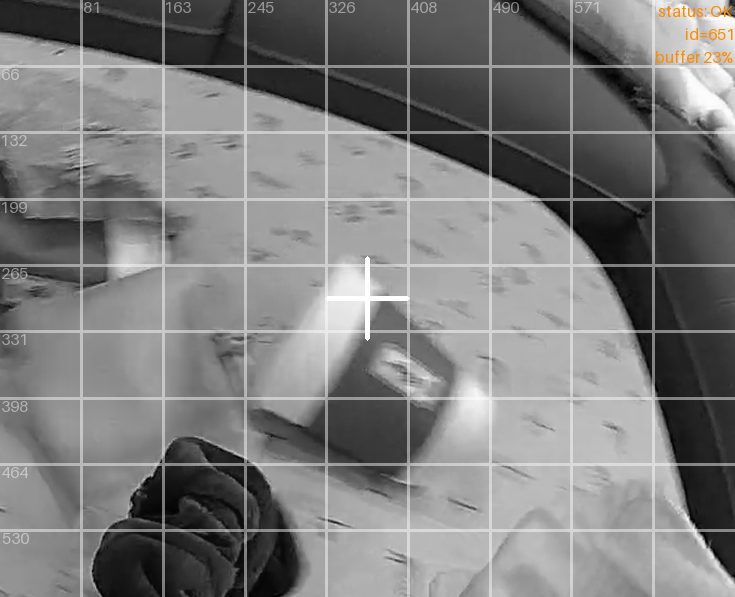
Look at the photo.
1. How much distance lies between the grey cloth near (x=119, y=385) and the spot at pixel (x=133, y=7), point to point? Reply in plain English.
It comes to 0.605 m.
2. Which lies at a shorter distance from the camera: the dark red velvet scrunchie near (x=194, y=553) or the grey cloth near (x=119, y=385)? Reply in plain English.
The dark red velvet scrunchie, it seems.
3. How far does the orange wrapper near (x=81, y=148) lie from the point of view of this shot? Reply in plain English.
Around 0.222 m.
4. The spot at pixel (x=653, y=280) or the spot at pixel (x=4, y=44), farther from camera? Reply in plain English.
That would be the spot at pixel (x=653, y=280).
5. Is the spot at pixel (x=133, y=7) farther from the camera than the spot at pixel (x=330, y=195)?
Yes.
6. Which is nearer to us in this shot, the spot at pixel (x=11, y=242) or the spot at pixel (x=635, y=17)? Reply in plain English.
the spot at pixel (x=11, y=242)
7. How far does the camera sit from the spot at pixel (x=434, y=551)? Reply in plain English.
Looks like 0.262 m.
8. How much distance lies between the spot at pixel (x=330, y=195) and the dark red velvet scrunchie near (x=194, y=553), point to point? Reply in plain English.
It's about 0.294 m.
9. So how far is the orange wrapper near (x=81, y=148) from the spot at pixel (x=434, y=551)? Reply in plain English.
approx 0.210 m
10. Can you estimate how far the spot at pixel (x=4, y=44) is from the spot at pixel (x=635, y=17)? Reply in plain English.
It comes to 0.978 m.
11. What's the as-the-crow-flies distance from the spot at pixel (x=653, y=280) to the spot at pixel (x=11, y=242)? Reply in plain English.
It comes to 0.923 m.
